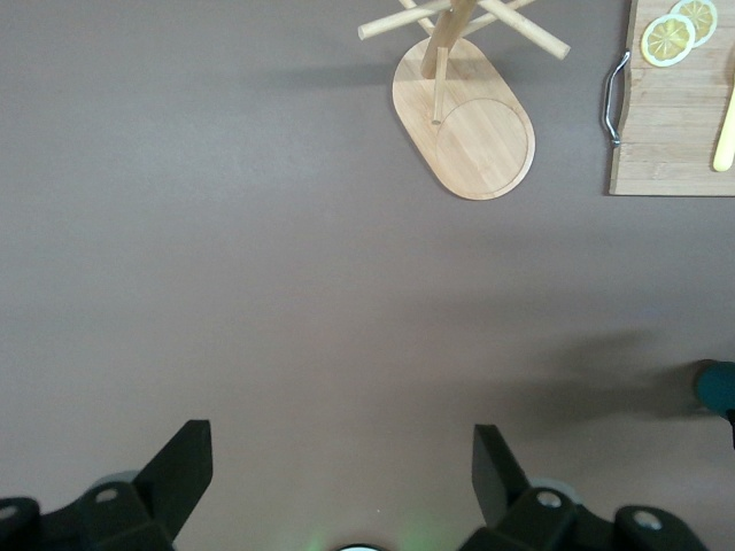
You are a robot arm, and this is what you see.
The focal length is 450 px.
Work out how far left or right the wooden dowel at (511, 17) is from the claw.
10.9 centimetres right.
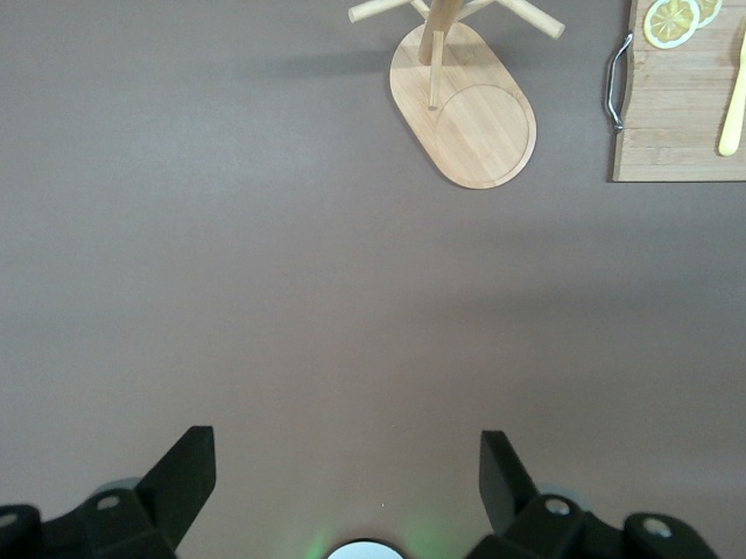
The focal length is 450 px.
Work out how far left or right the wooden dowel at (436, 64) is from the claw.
6.6 centimetres right.
